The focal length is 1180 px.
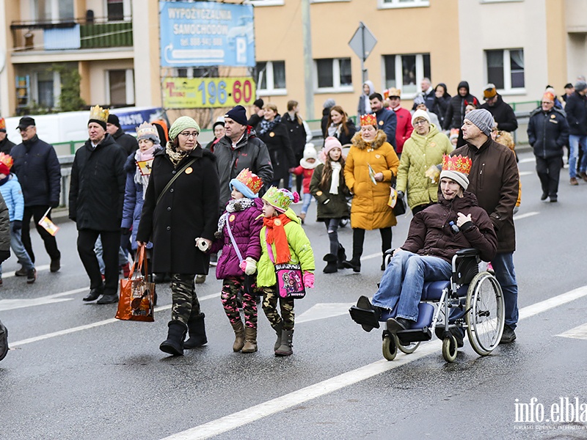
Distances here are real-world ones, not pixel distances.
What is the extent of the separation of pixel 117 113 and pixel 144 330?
88.3 ft

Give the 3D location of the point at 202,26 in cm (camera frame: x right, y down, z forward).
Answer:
(-271, -573, 3486)

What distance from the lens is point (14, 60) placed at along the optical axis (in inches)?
1977

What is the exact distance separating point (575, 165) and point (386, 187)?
1046 centimetres

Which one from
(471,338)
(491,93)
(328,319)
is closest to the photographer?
(471,338)

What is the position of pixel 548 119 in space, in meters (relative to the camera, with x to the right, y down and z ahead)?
(4.54, -1.78, 20.93)

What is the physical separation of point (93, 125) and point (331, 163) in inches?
127

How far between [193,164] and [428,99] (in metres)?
16.9

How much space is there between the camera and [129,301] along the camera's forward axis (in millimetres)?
10164

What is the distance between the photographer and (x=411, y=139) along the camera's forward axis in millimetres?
13953

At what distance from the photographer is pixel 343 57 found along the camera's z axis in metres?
44.4

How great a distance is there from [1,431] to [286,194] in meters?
3.21

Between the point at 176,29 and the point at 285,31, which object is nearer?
the point at 176,29

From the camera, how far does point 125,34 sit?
48.4m

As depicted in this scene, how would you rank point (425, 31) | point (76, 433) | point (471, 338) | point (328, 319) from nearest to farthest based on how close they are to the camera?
point (76, 433) < point (471, 338) < point (328, 319) < point (425, 31)

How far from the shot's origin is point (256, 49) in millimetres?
45540

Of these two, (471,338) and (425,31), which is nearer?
(471,338)

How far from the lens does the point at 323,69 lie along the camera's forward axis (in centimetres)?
4503

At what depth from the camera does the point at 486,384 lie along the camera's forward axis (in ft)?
26.8

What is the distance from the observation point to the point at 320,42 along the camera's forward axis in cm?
4428

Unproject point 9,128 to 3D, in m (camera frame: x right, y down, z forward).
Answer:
(-7.71, -2.48, 31.95)

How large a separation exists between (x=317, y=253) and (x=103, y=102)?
35.3 m

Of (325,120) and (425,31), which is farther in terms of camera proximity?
(425,31)
